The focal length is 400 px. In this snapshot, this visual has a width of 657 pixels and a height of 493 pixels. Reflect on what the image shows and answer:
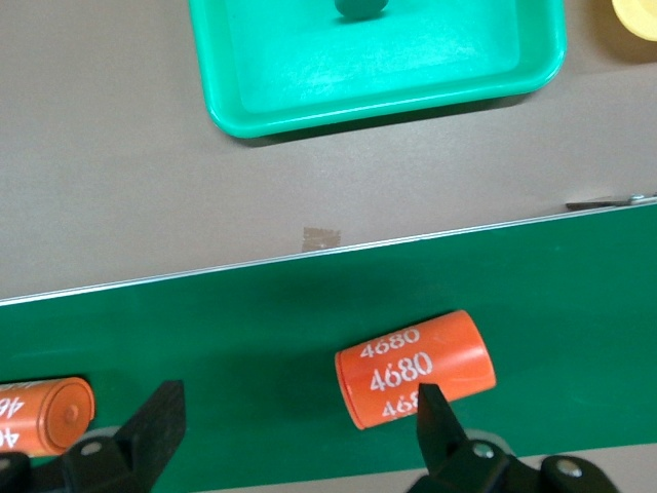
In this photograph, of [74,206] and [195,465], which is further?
[74,206]

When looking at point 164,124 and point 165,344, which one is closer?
point 165,344

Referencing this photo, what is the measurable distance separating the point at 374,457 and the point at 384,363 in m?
0.079

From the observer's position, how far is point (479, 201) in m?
0.305

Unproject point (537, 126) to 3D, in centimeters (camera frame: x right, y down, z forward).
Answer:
(15.5, -9.1, 29.6)

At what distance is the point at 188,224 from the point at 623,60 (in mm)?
351

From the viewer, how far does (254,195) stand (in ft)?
1.034

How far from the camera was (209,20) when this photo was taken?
0.284 m

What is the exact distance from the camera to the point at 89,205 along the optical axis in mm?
325

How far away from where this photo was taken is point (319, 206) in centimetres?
31.3

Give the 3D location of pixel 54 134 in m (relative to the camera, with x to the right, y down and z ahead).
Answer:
(-0.225, -0.093, 0.320)

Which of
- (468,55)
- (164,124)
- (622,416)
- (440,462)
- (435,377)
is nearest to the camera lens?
(440,462)

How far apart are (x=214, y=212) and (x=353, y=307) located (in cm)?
14.4

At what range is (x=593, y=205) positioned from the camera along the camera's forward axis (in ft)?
0.950

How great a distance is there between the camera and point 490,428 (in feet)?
0.823

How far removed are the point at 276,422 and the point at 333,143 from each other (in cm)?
20.5

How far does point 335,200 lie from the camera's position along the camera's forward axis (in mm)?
312

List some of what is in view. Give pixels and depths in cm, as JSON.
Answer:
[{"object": "orange cylinder", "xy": [416, 369], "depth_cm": 22.1}]
